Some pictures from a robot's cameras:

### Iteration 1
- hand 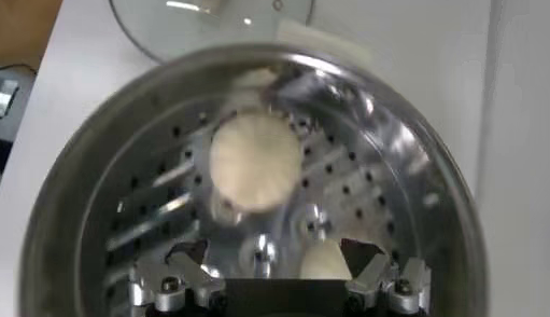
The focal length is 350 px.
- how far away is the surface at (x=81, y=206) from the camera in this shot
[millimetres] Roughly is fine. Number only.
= 258
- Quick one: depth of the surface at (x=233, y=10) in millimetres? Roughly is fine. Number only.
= 482
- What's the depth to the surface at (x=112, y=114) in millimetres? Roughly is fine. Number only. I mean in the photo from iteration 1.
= 226

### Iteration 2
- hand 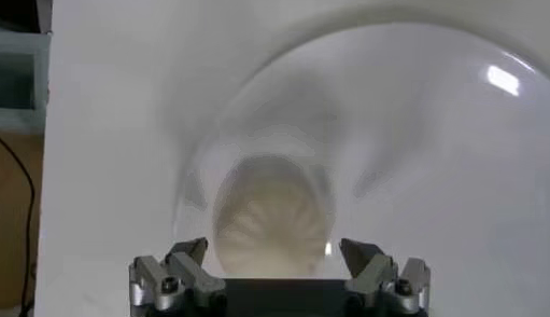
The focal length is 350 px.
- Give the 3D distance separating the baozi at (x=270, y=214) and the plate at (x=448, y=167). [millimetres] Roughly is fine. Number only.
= 147
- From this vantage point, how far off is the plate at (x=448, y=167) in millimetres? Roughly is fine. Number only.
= 275
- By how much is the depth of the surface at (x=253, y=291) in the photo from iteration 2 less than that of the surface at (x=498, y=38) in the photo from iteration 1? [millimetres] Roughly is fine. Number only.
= 378
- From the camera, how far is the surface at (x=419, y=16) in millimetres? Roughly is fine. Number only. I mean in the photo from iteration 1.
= 527

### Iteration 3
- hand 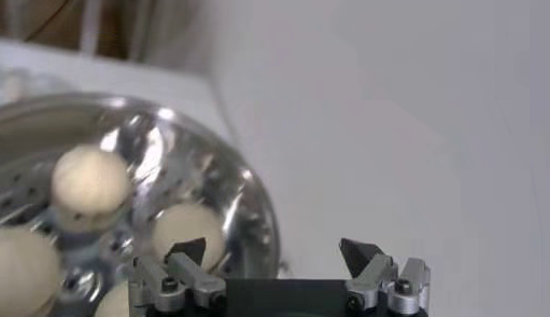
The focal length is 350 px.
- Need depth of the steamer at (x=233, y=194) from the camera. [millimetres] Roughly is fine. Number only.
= 397
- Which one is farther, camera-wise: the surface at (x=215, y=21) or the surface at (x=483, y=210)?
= surface at (x=215, y=21)
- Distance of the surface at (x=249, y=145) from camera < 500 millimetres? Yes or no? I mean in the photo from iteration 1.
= yes
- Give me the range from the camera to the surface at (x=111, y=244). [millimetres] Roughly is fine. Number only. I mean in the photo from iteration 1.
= 278
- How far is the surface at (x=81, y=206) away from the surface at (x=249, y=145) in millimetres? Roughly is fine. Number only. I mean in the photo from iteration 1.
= 135
